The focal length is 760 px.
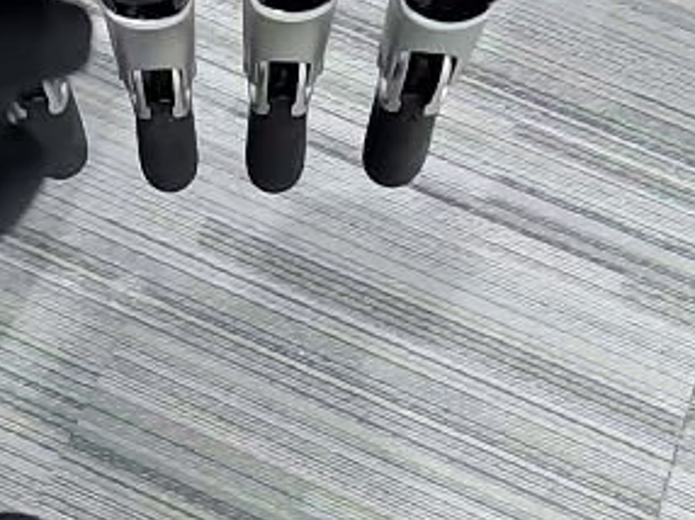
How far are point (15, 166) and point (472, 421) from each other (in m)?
0.599

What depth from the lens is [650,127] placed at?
73.9cm

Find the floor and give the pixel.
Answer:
[569,445]

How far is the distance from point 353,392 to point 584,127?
31.5 cm

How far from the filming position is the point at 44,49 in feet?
0.176

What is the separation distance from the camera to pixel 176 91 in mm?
168

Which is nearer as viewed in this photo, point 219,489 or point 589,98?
point 219,489

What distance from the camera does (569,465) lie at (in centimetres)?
62.9

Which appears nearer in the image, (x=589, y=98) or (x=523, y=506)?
(x=523, y=506)

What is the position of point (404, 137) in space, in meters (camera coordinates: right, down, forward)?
(0.012, -0.028, 0.185)

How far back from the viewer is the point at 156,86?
6.42 inches

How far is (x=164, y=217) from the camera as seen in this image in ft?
2.089

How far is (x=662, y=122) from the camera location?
2.438 feet

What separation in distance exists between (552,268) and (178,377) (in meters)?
0.325

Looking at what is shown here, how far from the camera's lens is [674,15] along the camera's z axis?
782 mm

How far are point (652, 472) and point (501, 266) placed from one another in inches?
7.82

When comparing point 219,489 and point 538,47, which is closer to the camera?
point 219,489

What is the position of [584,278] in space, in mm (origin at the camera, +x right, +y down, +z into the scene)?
(192, 17, 683)
